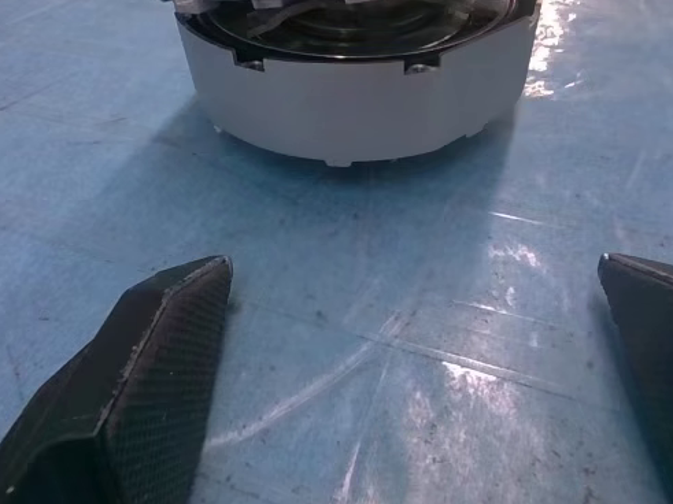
Query: Could you check which is nearer to the camera, pixel (625, 186) or the motor housing at (354, 99)? Answer in a sentence.
Result: The motor housing at (354, 99) sits closer.
Query: Please give distance of the motor housing at (354, 99) from pixel (564, 134). Answer in a sentence.
Result: I get 2.8 inches.
Query: Identify whichever of pixel (617, 295) and pixel (40, 185) lies farther from the camera. Answer in a sentence.
Result: Pixel (40, 185) is the more distant one.
Query: Which one is deeper in the image, pixel (102, 295) or pixel (26, 44)? Tell me briefly.
Result: Probably pixel (26, 44).
Query: Which lies at a shorter distance from the camera: pixel (564, 134) or pixel (278, 358)? Answer in a sentence.
Result: That's pixel (278, 358).
